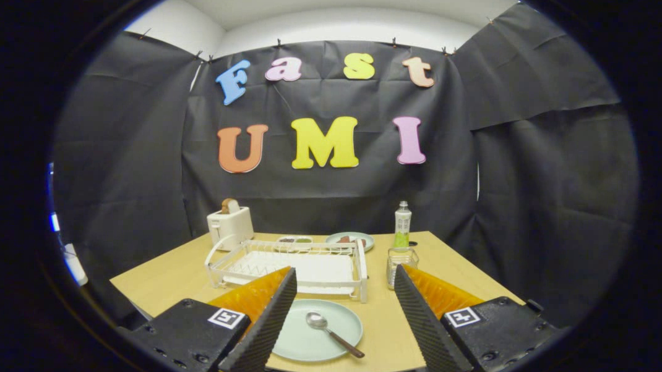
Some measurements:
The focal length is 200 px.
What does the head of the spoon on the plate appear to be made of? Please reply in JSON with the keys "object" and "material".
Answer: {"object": "spoon head", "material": "metal"}
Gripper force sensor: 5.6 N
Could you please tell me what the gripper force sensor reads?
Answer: The gripper force sensor reads 5.6 N.
Which is the closer of the two, the green bottle at (x=402, y=227) or the pale green plate at (x=310, y=337)? Format: JSON
Answer: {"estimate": "pale green plate"}
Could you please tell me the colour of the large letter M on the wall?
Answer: Bright yellow
Say the depth of the white toaster at (x=229, y=224). [centimeters] Format: JSON
Answer: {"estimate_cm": 66.4}
Judging from the image, how far is the green bottle at (x=402, y=227) from the pale green plate at (x=310, y=337) in centimeters? Format: JSON
Answer: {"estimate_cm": 52.4}
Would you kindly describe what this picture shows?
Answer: A gripper's two jaws reach over a table holding a rack, plates, a spoon, a bottle and a toaster, with colourful letters hung on dark fabric behind.
